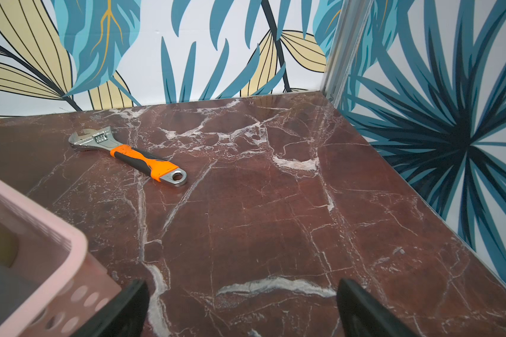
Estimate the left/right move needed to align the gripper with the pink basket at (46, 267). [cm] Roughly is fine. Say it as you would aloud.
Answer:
eighteen centimetres left
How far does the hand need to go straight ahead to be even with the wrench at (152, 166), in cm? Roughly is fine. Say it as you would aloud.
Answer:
seventeen centimetres
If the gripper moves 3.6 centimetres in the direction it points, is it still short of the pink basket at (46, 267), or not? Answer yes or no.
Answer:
yes
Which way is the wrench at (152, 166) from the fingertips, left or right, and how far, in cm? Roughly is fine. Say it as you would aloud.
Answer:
eleven centimetres left
